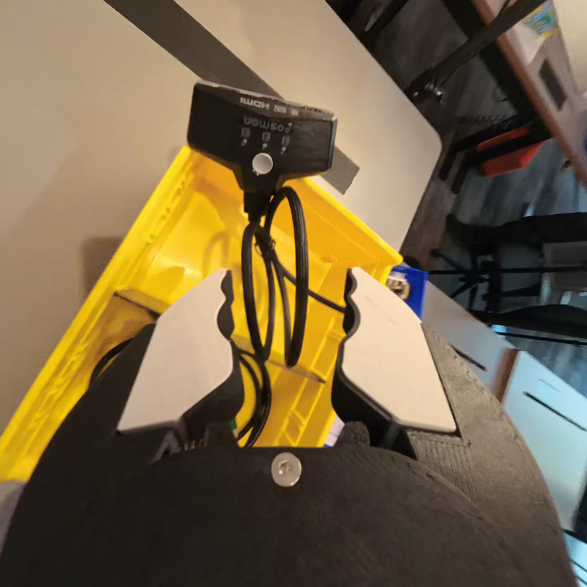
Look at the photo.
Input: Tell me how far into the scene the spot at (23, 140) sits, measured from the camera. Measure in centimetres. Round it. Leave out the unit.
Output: 21
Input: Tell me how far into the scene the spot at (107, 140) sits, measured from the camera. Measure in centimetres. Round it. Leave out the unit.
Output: 24
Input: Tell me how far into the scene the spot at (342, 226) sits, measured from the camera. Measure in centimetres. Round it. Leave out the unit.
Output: 25
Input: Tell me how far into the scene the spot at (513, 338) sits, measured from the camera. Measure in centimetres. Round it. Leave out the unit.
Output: 265
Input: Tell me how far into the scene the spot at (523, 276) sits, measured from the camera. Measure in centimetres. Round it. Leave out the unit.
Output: 163
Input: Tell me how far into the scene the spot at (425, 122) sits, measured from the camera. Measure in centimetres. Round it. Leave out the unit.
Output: 41
